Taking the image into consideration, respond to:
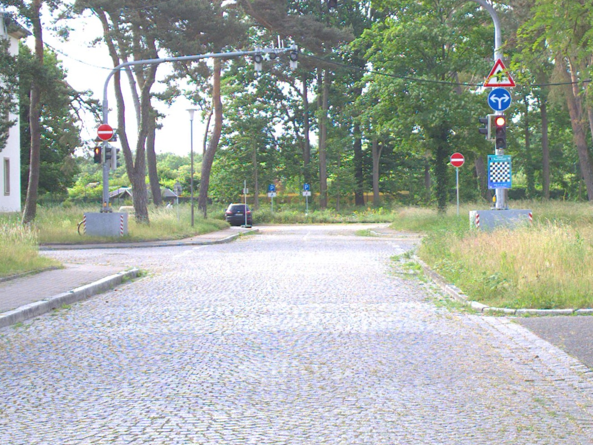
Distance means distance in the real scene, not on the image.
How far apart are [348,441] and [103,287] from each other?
17.2 meters

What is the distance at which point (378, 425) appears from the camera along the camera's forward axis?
10.4 meters

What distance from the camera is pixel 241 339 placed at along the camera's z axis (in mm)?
16308

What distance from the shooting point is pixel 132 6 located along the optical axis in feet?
189

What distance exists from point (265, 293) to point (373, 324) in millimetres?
6371

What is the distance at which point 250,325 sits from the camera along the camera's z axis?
1818 cm

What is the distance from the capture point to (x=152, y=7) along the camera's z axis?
60.1 m

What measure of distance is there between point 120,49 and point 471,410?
47595 millimetres

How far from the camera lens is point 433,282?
28739 mm

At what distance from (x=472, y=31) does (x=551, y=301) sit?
162ft

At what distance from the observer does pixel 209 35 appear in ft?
204

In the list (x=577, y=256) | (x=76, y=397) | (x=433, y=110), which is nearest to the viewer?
(x=76, y=397)

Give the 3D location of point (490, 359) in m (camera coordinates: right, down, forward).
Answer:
(1.83, 1.28, 14.64)

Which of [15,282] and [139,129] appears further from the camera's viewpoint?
[139,129]

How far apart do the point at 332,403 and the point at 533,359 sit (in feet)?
13.3

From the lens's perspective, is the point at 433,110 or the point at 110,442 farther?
the point at 433,110

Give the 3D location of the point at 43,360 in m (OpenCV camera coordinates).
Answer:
(-2.42, 1.31, 14.96)

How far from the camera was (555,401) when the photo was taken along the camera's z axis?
39.0 feet

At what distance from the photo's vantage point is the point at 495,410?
11010mm

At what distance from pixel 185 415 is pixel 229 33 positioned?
51751mm

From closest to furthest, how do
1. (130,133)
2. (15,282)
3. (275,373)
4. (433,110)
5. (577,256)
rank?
(275,373)
(577,256)
(15,282)
(130,133)
(433,110)

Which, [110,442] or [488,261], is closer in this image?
[110,442]

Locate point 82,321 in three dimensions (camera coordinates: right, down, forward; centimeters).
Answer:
(-274, 126, 2010)
